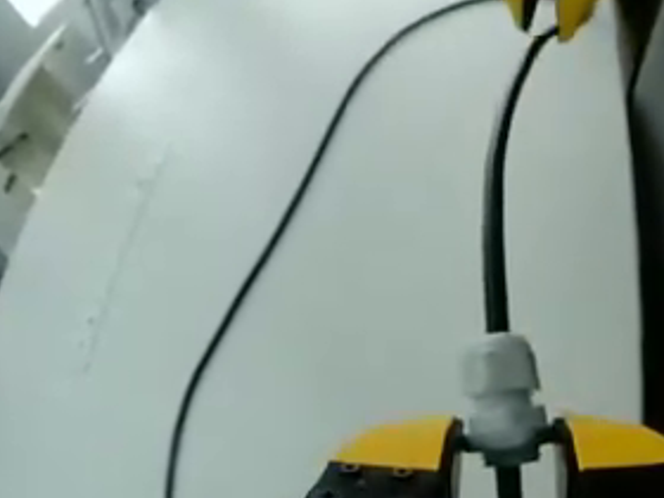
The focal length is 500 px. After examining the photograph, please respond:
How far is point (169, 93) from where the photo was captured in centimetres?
77.2

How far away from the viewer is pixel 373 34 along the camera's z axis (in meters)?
0.511

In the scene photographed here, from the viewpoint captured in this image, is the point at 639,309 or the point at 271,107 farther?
the point at 271,107

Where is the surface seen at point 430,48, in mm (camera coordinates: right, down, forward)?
(86, -189, 442)

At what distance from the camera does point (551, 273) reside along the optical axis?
27.5 centimetres

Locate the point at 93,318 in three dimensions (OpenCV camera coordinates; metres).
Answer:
(-0.308, 0.091, 0.582)

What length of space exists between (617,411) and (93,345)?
0.554 metres

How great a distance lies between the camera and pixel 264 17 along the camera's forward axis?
708 millimetres

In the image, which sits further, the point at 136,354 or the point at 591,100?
the point at 136,354

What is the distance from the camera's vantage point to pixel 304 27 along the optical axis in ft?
2.004

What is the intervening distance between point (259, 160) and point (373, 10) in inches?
8.59

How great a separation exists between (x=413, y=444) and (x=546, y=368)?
0.617 ft

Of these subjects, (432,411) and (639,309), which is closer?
(639,309)

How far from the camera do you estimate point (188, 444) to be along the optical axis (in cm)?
39.3

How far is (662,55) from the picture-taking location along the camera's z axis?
0.772ft

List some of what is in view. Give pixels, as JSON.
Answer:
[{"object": "cable gland", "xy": [503, 387]}]

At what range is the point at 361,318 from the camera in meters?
0.345

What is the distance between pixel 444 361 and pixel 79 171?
2.760ft
